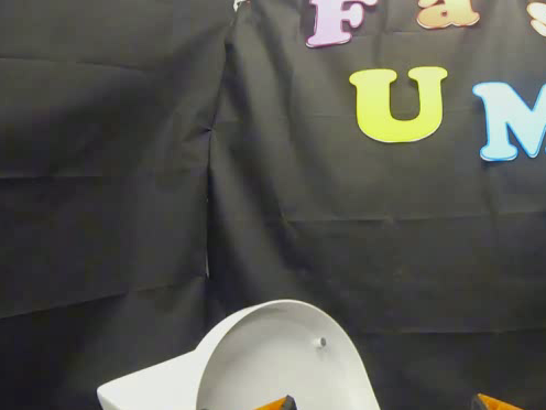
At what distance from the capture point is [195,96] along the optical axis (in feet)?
4.082

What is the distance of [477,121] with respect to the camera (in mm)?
948

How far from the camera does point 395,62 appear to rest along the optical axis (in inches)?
43.46

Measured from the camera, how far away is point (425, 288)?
95.5 centimetres

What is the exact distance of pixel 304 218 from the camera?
1125 millimetres

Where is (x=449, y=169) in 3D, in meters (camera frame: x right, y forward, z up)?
(0.519, 0.967, 0.134)

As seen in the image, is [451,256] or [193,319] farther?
[193,319]

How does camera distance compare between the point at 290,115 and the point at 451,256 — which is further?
the point at 290,115

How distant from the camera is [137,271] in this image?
40.28 inches

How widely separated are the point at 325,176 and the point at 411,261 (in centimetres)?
40.6

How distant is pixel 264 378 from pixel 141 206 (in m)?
0.825

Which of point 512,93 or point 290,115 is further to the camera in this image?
point 290,115

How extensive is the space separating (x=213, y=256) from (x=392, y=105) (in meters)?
0.835

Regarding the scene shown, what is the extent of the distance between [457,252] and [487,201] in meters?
0.202

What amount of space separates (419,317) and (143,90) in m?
1.221

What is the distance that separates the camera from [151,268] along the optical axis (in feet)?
3.484

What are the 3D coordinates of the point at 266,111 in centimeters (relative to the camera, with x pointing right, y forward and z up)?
(-3.9, 121.6, 37.1)

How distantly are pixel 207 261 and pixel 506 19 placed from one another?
1495 millimetres

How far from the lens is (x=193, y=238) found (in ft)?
3.917

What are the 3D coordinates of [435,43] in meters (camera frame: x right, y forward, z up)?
(0.514, 1.055, 0.688)

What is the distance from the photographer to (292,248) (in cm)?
113.3
